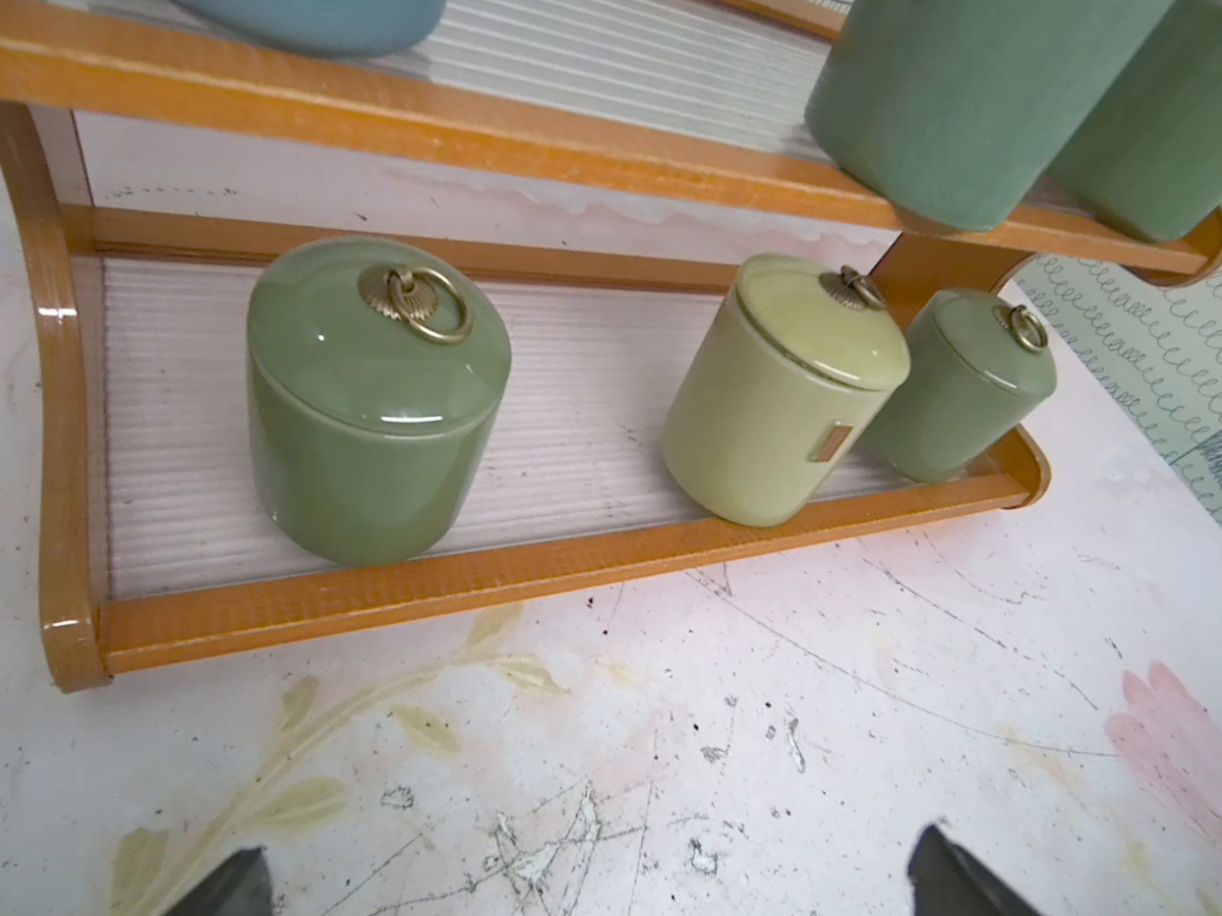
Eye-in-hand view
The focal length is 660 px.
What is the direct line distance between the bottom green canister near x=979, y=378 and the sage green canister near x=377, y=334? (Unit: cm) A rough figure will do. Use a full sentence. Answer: The Euclidean distance from the bottom green canister near x=979, y=378 to the sage green canister near x=377, y=334 measures 29 centimeters.
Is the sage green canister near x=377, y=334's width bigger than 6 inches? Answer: No.
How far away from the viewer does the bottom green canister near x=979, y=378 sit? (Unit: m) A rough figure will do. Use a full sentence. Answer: The z-distance from the camera to the bottom green canister near x=979, y=378 is 0.32 meters.
